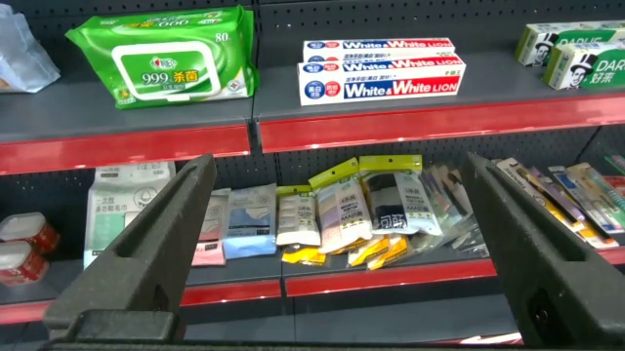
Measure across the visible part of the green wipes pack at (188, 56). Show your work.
Actual size ≈ 19.1 cm
Edges: (91, 64), (251, 52)
Apparent size = √((251 - 91)² + (64 - 52)²) = 160 px
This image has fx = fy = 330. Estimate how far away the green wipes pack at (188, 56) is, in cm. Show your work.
Distance from the camera = focal length × actual size / apparent size = 330 × 19.1 / 160 = 39.4 cm
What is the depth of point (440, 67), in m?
0.404
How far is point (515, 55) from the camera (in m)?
0.521
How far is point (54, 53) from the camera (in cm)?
58.3
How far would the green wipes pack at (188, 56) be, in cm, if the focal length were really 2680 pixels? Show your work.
Distance from the camera = focal length × actual size / apparent size = 2680 × 19.1 / 160 = 319.9 cm
